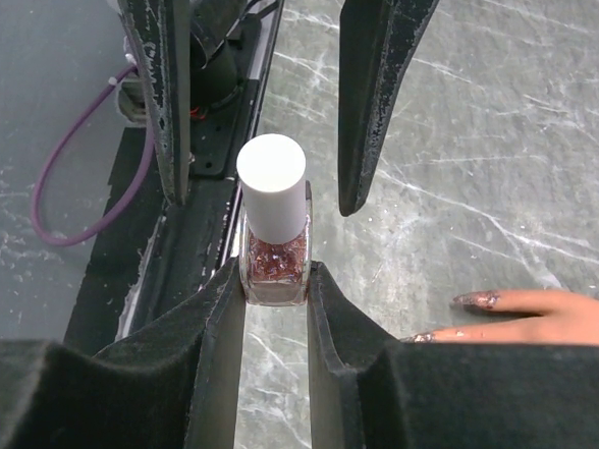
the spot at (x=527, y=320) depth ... 32 cm
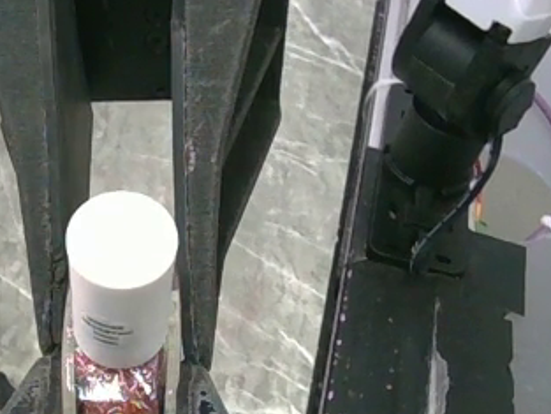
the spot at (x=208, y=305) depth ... 14 cm
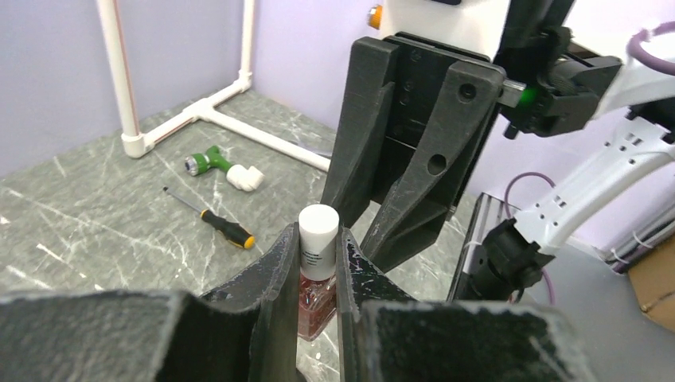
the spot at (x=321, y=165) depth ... 73 cm
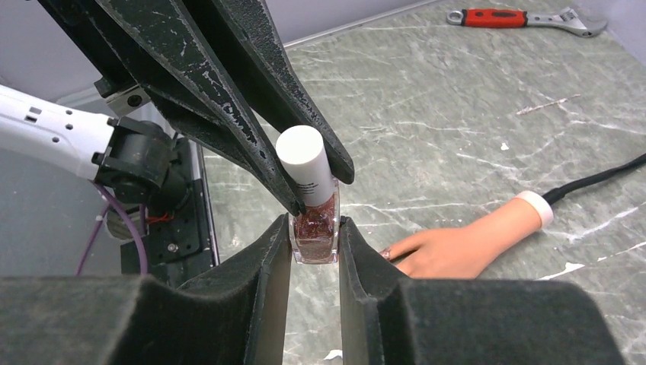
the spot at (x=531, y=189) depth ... 44 cm
